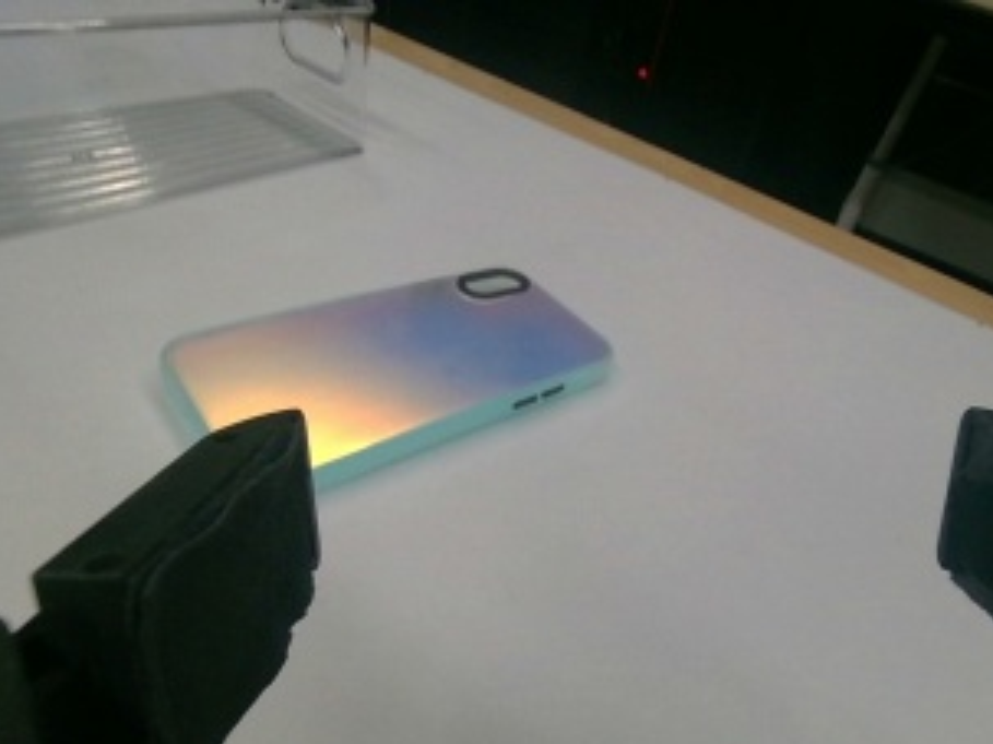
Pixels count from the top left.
### Tell me the actual length of the phone case @ (411, 362). A rough figure will do.
15 cm

